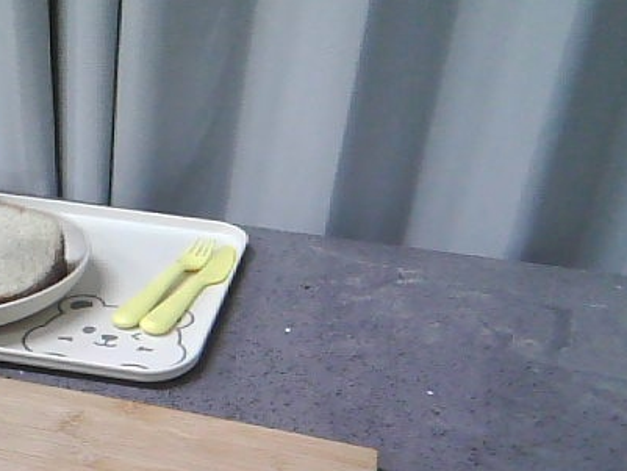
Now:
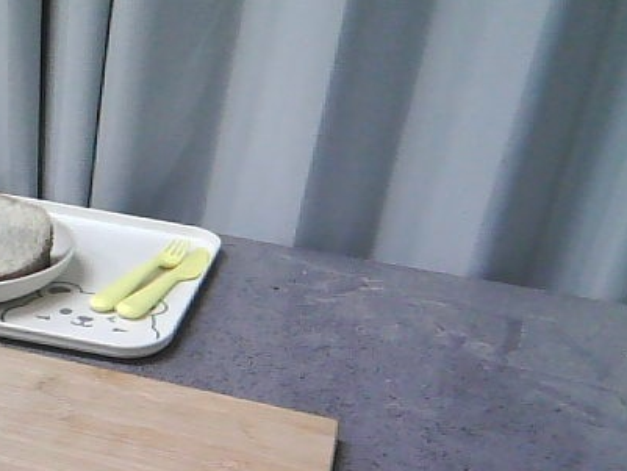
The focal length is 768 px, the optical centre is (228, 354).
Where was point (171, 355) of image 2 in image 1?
[199, 375]
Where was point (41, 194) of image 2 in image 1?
[60, 191]
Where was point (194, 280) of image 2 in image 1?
[221, 284]
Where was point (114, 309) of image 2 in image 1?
[139, 324]
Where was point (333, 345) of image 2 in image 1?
[370, 352]
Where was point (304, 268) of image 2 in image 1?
[336, 261]
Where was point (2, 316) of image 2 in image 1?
[23, 340]
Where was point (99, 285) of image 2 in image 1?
[122, 296]
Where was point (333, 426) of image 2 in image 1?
[373, 457]
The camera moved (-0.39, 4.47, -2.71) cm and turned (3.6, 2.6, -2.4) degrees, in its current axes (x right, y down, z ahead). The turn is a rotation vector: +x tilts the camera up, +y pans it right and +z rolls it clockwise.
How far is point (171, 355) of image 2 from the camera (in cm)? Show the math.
Match in image 1: (199, 375)
Lens distortion: small
Without the rotation = (199, 375) rotated by (-3.6, -2.6, 2.4) degrees = (162, 422)
Disparity in y = 422 - 355 = 67 px
Pixels from centre = 422 - 354 = 68 px
Depth = (focal length * move down - pixels from centre * move ahead) / disparity = (768 * 4.47 - 68 * (-2.71)) / 67 = (3432.96 - (-184.28)) / 67 = 3617.24 / 67 = 54.0 cm
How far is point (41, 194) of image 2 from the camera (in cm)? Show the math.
Match in image 1: (60, 191)
Lens distortion: small
Without the rotation = (60, 191) rotated by (-3.6, -2.6, 2.4) degrees = (31, 232)
Disparity in y = 232 - 194 = 38 px
Pixels from centre = 232 - 354 = -122 px
Depth = (focal length * move down - pixels from centre * move ahead) / disparity = (768 * 4.47 - (-122) * (-2.71)) / 38 = (3432.96 - 330.62) / 38 = 3102.34 / 38 = 81.6 cm
